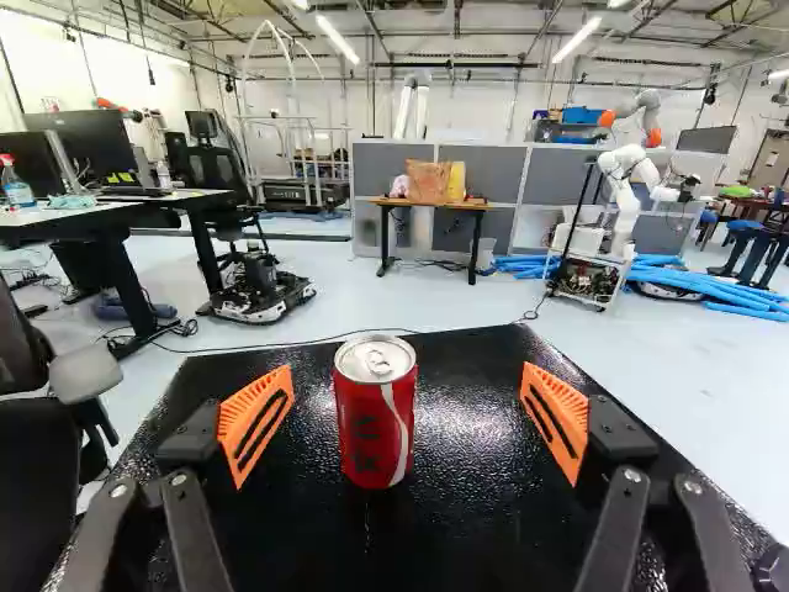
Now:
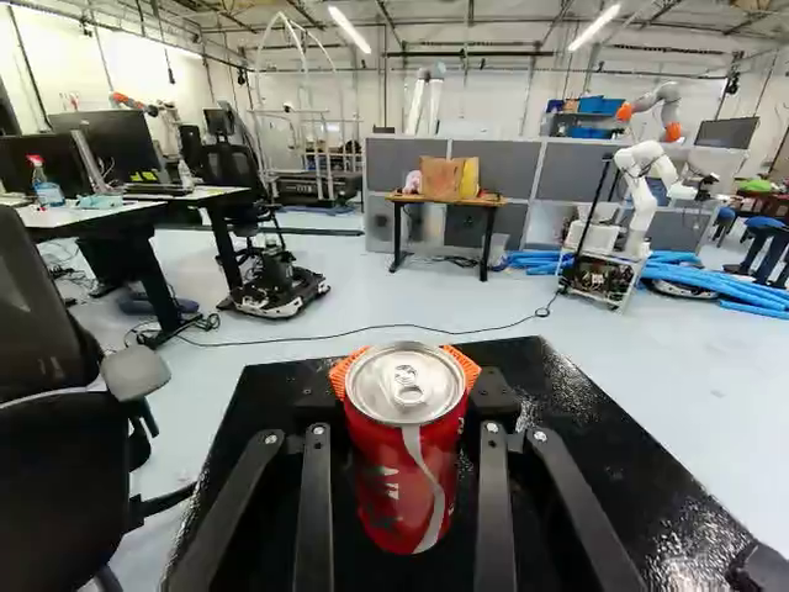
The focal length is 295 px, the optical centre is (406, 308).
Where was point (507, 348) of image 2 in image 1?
[488, 337]
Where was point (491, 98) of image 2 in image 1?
[477, 107]
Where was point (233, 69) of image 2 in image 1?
[221, 77]
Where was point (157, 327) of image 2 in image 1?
[130, 333]
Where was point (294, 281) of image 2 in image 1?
[277, 285]
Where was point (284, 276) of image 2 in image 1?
[266, 280]
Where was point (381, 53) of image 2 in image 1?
[369, 63]
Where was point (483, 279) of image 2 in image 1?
[472, 283]
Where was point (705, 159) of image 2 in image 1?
[686, 163]
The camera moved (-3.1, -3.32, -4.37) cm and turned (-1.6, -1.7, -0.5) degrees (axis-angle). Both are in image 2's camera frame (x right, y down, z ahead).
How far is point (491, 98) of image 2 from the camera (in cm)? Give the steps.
In image 1: (477, 107)
Lens distortion: small
Corrected for the turn = (477, 107) rotated by (1.6, 1.7, 0.5) degrees = (490, 94)
Disparity in y = 94 - 98 = -4 px, too small to triangulate
Estimated depth: about 627.4 cm
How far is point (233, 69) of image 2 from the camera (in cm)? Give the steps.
In image 1: (221, 77)
Lens distortion: small
Corrected for the turn = (221, 77) rotated by (1.6, 1.7, 0.5) degrees = (231, 66)
Disparity in y = 66 - 69 = -3 px, too small to triangulate
Estimated depth: about 677.1 cm
